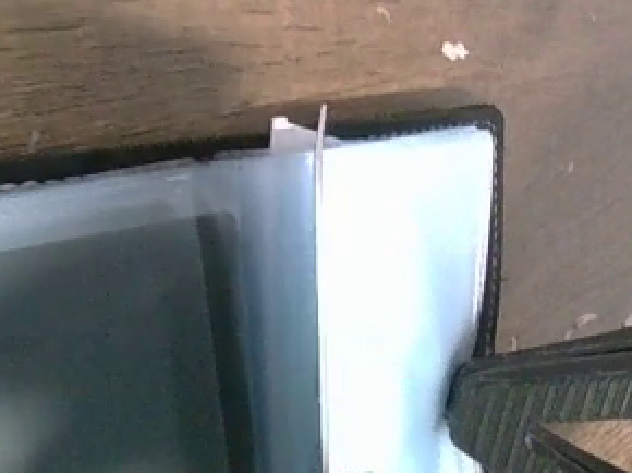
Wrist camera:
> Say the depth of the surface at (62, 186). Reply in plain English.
About 4.2 inches from the camera.
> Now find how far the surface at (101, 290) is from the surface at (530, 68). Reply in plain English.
Straight line: 5.3 inches.
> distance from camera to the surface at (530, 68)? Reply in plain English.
Somewhere near 8.2 inches.
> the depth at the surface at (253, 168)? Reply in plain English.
Roughly 5.2 inches from the viewpoint.
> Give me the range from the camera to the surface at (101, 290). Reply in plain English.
Estimated at 4.3 inches.
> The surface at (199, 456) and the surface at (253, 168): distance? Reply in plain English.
Estimated: 1.7 inches.
